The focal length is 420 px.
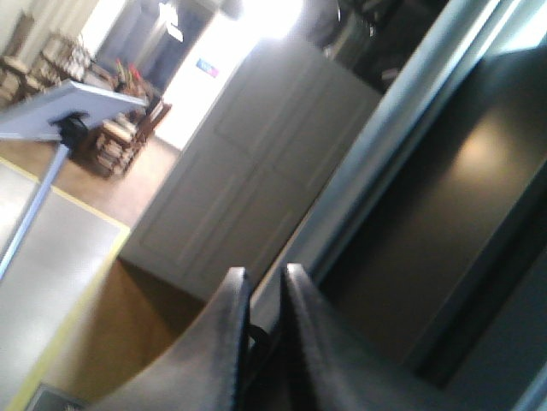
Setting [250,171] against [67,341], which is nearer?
[67,341]

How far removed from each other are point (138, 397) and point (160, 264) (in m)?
2.932

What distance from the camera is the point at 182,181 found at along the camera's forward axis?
2.727 meters

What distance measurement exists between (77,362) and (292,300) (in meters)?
2.014

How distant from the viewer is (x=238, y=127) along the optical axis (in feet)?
8.658

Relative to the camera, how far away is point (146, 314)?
2403mm

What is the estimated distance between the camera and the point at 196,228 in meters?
2.808

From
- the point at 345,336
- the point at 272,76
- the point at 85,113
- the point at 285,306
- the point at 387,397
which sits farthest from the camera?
the point at 272,76

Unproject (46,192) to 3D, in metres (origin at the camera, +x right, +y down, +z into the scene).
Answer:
(-0.458, 0.012, 0.899)

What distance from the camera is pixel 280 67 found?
2.560 m

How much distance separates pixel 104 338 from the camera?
6.682ft

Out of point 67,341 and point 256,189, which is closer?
point 67,341

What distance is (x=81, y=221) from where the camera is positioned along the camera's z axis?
3.007 meters

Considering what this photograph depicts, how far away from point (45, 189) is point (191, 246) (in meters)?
2.002

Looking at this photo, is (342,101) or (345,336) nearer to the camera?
(345,336)

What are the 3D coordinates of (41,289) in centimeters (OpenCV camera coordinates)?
(-109.1, 50.8, 209.1)

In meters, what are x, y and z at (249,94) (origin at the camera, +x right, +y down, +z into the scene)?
(-0.085, -0.565, 2.591)

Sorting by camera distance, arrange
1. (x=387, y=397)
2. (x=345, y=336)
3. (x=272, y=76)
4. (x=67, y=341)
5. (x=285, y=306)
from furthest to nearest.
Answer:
(x=272, y=76), (x=67, y=341), (x=285, y=306), (x=345, y=336), (x=387, y=397)

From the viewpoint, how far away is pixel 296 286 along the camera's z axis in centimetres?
10.1

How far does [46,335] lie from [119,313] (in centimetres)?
46.5

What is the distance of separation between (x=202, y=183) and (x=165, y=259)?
59.5 centimetres

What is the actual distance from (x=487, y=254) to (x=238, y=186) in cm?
241.7

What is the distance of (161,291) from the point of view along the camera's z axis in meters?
2.724
